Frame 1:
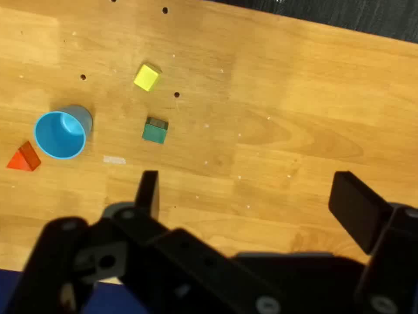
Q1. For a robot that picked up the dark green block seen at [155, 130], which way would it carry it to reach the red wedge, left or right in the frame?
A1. left

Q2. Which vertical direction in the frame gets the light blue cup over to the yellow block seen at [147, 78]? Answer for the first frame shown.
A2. up

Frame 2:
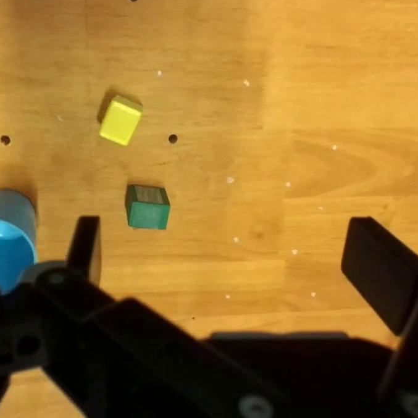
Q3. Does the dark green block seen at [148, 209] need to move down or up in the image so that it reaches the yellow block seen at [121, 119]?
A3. up

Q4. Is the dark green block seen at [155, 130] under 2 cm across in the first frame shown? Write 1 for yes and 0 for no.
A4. 0

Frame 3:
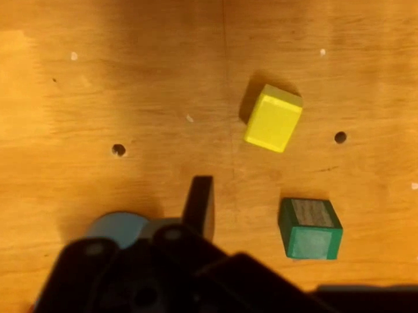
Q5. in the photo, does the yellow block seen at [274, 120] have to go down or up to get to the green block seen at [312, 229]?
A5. down

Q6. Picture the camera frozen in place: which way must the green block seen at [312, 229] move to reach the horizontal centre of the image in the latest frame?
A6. left

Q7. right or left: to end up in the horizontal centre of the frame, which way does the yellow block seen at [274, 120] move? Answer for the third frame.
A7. left

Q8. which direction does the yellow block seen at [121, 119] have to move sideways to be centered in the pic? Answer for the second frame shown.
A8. right

